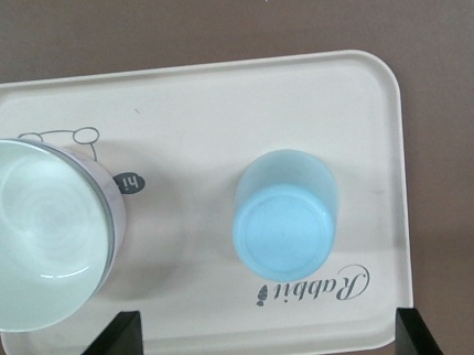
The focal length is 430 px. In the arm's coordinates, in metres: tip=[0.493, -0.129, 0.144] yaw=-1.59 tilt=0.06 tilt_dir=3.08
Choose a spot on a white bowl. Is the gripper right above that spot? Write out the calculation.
White bowl: pixel (33, 212)
Going straight down, the gripper lands at: (279, 252)
Error right in the picture: about -0.175 m
Error up in the picture: about 0.007 m
Picture right, in the arm's axes = (cos(yaw), sin(yaw)) = (cos(-1.59), sin(-1.59)) = (-0.019, -1.000)
Picture up, in the arm's axes = (-sin(yaw), cos(yaw)) = (1.000, -0.019)
Move = error right * picture right + error up * picture up = -0.175 * (-0.019, -1.000) + 0.007 * (1.000, -0.019) = (0.010, 0.175) m
New position = tip + move = (0.493, -0.129) + (0.010, 0.175) = (0.503, 0.046) m
Length of the move = sqrt(0.010^2 + 0.175^2) = 0.175 m
Lined up (within 0.02 m)? 0.175 >= 0.02, so no
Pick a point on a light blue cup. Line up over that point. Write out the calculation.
Light blue cup: pixel (288, 190)
Going straight down, the gripper lands at: (279, 252)
Error right in the picture: about 0.005 m
Error up in the picture: about 0.034 m
Picture right, in the arm's axes = (cos(yaw), sin(yaw)) = (cos(-1.59), sin(-1.59)) = (-0.019, -1.000)
Picture up, in the arm's axes = (-sin(yaw), cos(yaw)) = (1.000, -0.019)
Move = error right * picture right + error up * picture up = 0.005 * (-0.019, -1.000) + 0.034 * (1.000, -0.019) = (0.034, -0.006) m
New position = tip + move = (0.493, -0.129) + (0.034, -0.006) = (0.527, -0.135) m
Length of the move = sqrt(0.034^2 + (-0.006)^2) = 0.035 m
Lined up before moving (within 0.02 m)? 0.035 >= 0.02, so no
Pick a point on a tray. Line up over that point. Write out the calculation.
Tray: pixel (178, 131)
Going straight down, the gripper lands at: (279, 252)
Error right in the picture: about -0.075 m
Error up in the picture: about 0.060 m
Picture right, in the arm's axes = (cos(yaw), sin(yaw)) = (cos(-1.59), sin(-1.59)) = (-0.019, -1.000)
Picture up, in the arm's axes = (-sin(yaw), cos(yaw)) = (1.000, -0.019)
Move = error right * picture right + error up * picture up = -0.075 * (-0.019, -1.000) + 0.060 * (1.000, -0.019) = (0.061, 0.074) m
New position = tip + move = (0.493, -0.129) + (0.061, 0.074) = (0.554, -0.055) m
Length of the move = sqrt(0.061^2 + 0.074^2) = 0.096 m
Lined up before moving (within 0.02 m)? 0.096 >= 0.02, so no
